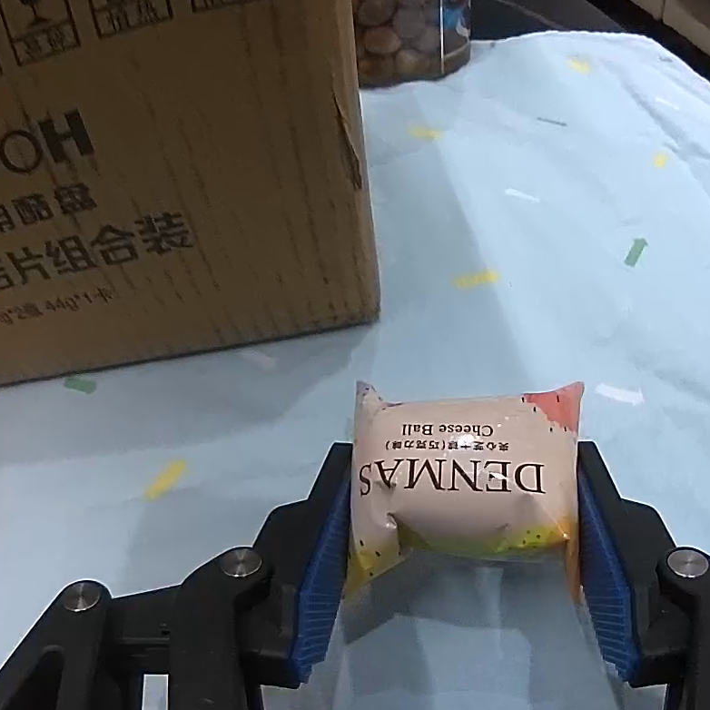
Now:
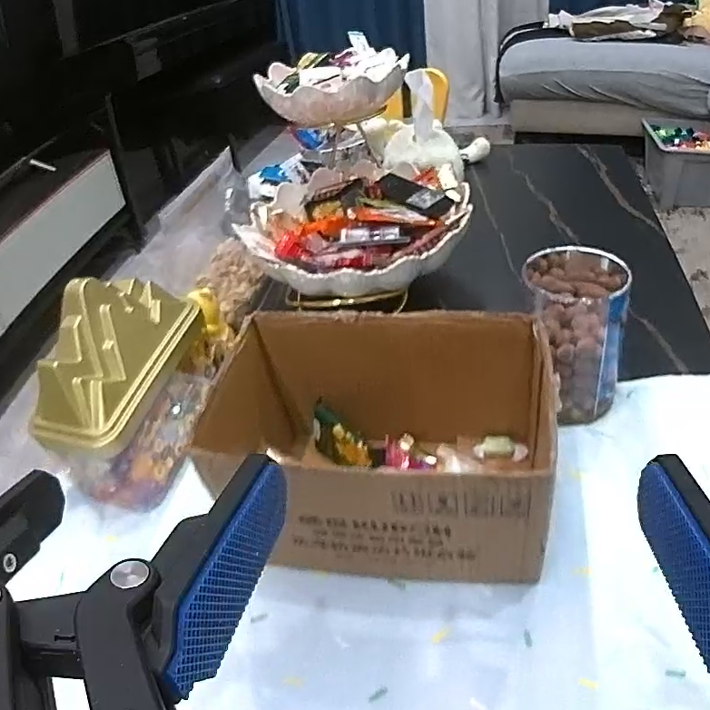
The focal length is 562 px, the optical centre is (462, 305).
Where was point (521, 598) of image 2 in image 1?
[348, 357]
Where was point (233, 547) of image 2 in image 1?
on the gripper
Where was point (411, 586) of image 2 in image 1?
[108, 381]
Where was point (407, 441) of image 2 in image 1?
hidden
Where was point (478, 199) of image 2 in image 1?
out of view
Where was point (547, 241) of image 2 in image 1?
out of view
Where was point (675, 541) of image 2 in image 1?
on the gripper
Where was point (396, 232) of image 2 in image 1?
out of view
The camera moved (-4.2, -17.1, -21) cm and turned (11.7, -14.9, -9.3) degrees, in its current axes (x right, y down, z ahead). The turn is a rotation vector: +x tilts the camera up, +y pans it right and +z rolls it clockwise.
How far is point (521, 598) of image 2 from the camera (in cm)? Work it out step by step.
Same point in image 1: (348, 357)
Lens distortion: too large to triangulate
Depth by eye ≈ 37.7 cm
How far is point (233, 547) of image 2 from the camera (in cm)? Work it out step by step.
Same point in image 1: it moves with the camera, so can't triangulate
Depth by eye ≈ 9.3 cm
